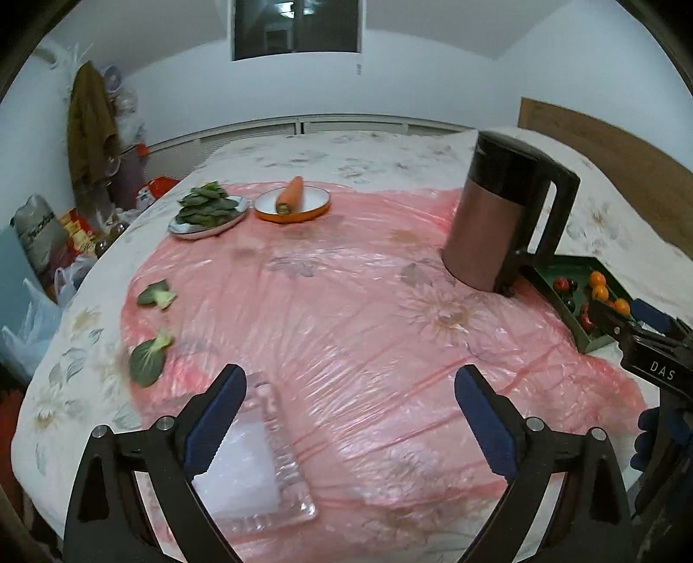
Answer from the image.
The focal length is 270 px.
Give the depth of the surface at <234, 130> relative to the camera.
Answer: It's roughly 160.0 centimeters from the lens.
Can you tell how far the surface at <338, 499> is from the camera?
Answer: It's roughly 16.7 centimeters from the lens.
Tell me which of the surface at <405, 117> and the surface at <287, 298> sits nearer to the lens.
Answer: I'd say the surface at <287, 298>.
In three-dimensional space, how far apart are the surface at <234, 130> and the surface at <287, 298>?
Answer: Just about 191.2 centimeters.
Depth reading at the surface at <525, 349>?
Answer: Maybe 27.7 centimeters.
